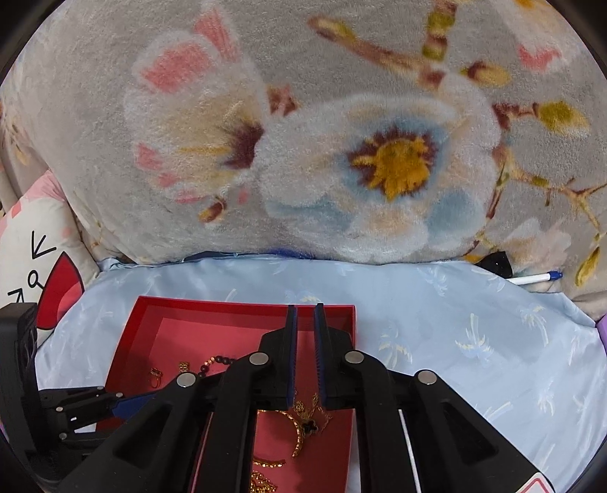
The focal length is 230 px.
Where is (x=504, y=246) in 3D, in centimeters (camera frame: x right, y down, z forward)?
(23.2, -1.0, 20.1)

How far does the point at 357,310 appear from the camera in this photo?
224 millimetres

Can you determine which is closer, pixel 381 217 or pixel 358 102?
pixel 358 102

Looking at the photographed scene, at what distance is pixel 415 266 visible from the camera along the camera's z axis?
247mm

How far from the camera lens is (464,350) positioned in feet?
0.543

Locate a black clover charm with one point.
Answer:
[311, 425]

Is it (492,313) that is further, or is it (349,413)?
(492,313)

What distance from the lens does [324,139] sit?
0.520ft

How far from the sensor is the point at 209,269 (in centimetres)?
31.0

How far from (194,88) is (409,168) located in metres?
0.179

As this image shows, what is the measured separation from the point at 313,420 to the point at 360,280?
15.2cm

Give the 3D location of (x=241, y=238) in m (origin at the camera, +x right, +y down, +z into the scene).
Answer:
(-0.079, -0.021, 0.286)

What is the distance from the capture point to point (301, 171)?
18.8 cm

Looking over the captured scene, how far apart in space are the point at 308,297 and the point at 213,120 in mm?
197

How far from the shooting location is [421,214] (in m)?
0.198

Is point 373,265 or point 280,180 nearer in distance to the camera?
point 280,180

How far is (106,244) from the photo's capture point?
0.369m

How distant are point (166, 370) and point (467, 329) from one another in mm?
315
